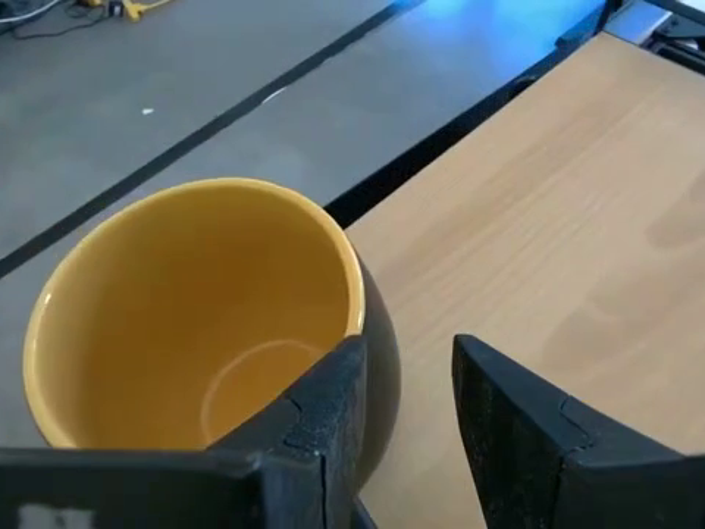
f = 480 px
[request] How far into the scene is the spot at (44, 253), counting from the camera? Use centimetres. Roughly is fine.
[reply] 144
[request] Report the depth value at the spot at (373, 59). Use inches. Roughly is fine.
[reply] 69
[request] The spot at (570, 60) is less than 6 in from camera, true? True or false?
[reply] False
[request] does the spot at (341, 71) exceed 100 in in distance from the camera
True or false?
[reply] False
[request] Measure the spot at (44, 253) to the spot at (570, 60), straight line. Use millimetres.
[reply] 1550
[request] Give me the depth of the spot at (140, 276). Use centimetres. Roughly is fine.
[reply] 15
